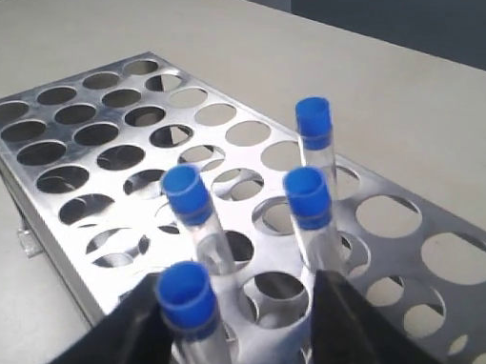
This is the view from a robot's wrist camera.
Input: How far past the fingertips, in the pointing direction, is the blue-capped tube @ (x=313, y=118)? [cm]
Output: Approximately 4.6 centimetres.
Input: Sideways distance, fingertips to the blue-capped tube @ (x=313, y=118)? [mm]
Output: About 23 millimetres right, I think.
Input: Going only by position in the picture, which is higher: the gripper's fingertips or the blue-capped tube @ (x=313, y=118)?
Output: The blue-capped tube @ (x=313, y=118) is higher in the picture.
